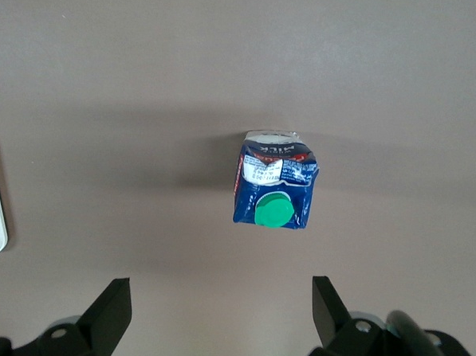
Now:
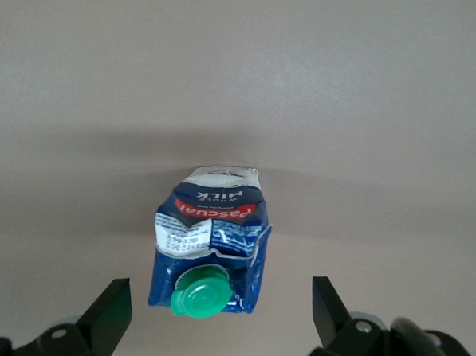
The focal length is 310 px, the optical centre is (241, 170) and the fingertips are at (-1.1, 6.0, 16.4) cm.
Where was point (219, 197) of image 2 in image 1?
[277, 150]
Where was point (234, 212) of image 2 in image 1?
[291, 158]
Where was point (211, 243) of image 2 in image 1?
[281, 176]
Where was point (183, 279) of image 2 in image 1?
[263, 199]
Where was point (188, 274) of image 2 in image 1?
[266, 196]
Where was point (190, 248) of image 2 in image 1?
[268, 178]
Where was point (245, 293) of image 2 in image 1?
[301, 214]
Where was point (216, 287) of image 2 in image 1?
[283, 207]
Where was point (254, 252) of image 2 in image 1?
[309, 184]
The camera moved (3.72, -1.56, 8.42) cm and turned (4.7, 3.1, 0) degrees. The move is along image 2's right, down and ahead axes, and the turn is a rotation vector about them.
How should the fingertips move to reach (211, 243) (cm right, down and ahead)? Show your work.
Same point in image 1: (281, 176)
Lens distortion: small
With the camera's turn undone = (281, 176) rotated by (-4.7, -3.1, 0) degrees = (264, 201)
Disparity in x = 264 - 211 = 53 px
Pixels from centre = 264 - 241 = 23 px
Depth = (focal length * move right - pixels from centre * move ahead) / disparity = (310 * 3.72 - 23 * 8.42) / 53 = (1153.2 - 193.66) / 53 = 959.54 / 53 = 18.1 cm
Right of the camera = (x - centre x) * depth / focal length = (211 - 241) * 18.1 / 310 = -1.8 cm
Down from the camera = (y - centre y) * depth / focal length = (243 - 170) * 18.1 / 310 = 4.3 cm
From the fingertips = (right, down, depth) - fingertips = (-1.8, 4.3, 18.1) - (-1.1, 6.0, 16.4) = (-0.7, -1.7, 1.7) cm
Between the fingers? no
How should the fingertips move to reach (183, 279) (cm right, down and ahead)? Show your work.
Same point in image 1: (263, 199)
Lens distortion: small
With the camera's turn undone = (263, 199) rotated by (-4.7, -3.1, 0) degrees = (246, 225)
Disparity in x = 246 - 183 = 63 px
Pixels from centre = 246 - 241 = 5 px
Depth = (focal length * move right - pixels from centre * move ahead) / disparity = (310 * 3.72 - 5 * 8.42) / 63 = (1153.2 - 42.1) / 63 = 1111.1 / 63 = 17.6 cm
Right of the camera = (x - centre x) * depth / focal length = (183 - 241) * 17.6 / 310 = -3.3 cm
Down from the camera = (y - centre y) * depth / focal length = (279 - 170) * 17.6 / 310 = 6.2 cm
From the fingertips = (right, down, depth) - fingertips = (-3.3, 6.2, 17.6) - (-1.1, 6.0, 16.4) = (-2.2, 0.2, 1.2) cm
Between the fingers? maybe
